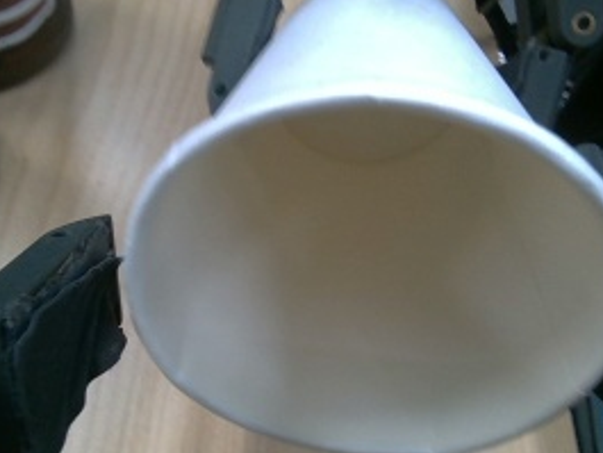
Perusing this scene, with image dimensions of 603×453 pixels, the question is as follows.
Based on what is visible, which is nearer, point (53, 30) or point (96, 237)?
point (96, 237)

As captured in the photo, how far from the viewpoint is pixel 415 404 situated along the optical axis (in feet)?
0.303

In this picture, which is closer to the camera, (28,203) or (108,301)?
(108,301)

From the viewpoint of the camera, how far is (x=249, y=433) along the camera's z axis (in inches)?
7.24

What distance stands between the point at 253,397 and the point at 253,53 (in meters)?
0.075

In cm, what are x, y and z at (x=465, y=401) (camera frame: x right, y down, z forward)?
(2.9, 3.1, 8.9)

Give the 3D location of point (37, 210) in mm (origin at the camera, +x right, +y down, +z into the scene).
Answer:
(-112, -7, 203)

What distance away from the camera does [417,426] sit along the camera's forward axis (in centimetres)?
8.9

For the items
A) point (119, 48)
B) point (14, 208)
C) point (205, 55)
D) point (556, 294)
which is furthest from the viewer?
point (119, 48)

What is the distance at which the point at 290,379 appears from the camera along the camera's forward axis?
0.094 metres

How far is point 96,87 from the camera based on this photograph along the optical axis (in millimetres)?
240

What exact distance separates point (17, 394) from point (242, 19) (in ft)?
0.288

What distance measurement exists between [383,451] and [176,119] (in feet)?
0.649

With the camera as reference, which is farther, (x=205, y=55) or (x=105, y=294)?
(x=205, y=55)

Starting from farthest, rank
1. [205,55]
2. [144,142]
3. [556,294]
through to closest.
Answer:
[144,142] → [205,55] → [556,294]

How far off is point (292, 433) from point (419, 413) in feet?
0.078

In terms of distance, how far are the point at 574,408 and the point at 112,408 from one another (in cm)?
19.6

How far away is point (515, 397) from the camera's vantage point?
0.282ft

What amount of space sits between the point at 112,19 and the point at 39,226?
130 mm

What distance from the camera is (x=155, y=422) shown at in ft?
0.582

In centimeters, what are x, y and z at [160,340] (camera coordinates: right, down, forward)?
(-2.2, 1.8, 7.7)

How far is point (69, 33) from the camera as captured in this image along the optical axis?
25.0 centimetres

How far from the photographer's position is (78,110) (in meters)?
0.232
